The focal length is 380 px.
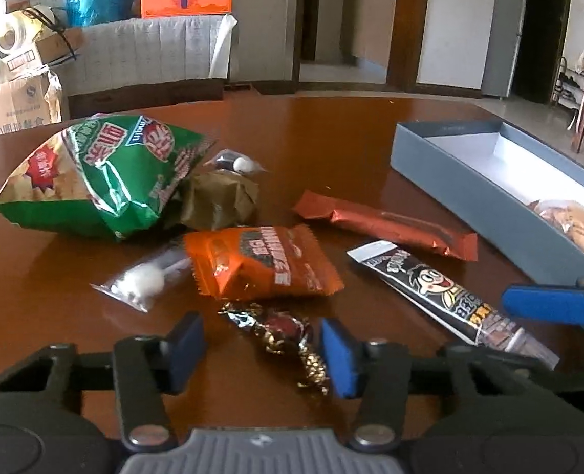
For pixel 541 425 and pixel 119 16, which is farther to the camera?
pixel 119 16

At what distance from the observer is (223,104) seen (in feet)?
1.502

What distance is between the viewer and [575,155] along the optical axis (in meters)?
2.133

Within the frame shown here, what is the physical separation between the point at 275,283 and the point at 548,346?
0.529ft

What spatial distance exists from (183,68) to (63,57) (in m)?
0.593

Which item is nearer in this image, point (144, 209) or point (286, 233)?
point (144, 209)

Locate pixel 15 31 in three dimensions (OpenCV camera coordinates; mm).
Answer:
(-952, -724, 920)

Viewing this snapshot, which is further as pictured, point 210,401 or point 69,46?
point 69,46

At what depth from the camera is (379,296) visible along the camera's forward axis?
202mm

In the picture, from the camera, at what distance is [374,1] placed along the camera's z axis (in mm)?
2837

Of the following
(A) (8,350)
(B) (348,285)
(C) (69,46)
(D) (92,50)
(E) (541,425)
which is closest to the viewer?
(E) (541,425)

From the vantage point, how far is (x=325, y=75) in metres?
2.773

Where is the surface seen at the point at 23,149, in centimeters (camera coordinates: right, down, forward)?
(-28.5, -9.4, 32.6)

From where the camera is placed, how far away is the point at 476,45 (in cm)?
266.2

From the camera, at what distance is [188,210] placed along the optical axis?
0.211 metres

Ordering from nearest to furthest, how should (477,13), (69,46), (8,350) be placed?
1. (8,350)
2. (69,46)
3. (477,13)

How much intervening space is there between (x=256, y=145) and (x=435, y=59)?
2.840 meters

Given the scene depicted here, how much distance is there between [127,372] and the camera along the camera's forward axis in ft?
0.276

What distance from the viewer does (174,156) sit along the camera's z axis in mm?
219

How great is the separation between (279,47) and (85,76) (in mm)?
1163

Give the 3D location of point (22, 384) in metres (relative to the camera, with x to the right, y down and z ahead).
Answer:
(-0.066, 0.037, 0.072)

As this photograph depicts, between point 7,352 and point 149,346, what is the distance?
10.5 cm

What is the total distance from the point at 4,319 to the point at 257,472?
0.179 m
